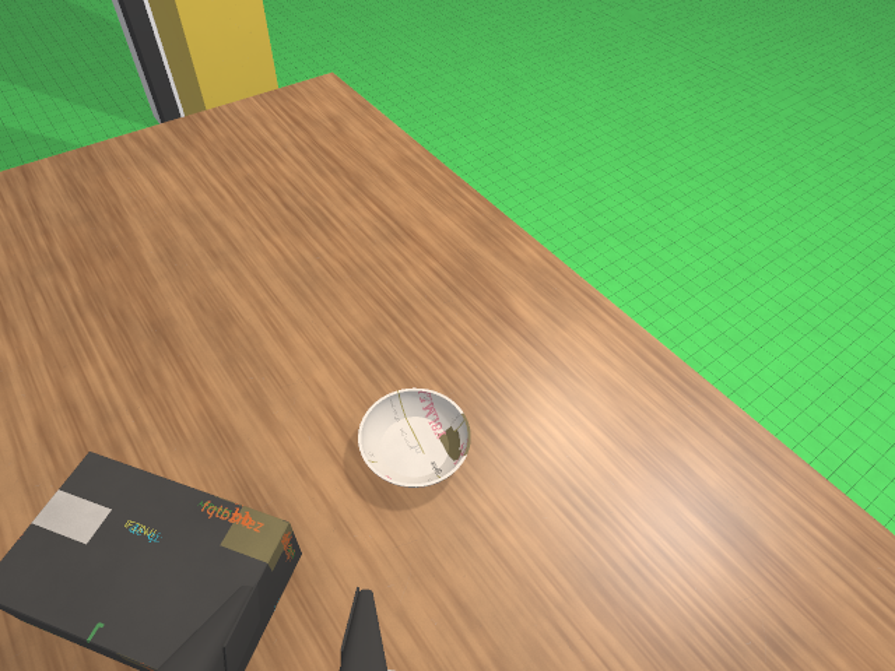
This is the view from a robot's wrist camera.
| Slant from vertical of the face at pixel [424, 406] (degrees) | 44 degrees |
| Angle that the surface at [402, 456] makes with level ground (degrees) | 0 degrees |
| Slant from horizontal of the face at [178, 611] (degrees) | 0 degrees |
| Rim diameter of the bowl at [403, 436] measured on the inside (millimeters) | 83 millimetres |
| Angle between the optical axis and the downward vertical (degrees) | 40 degrees |
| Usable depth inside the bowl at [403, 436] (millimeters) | 18 millimetres |
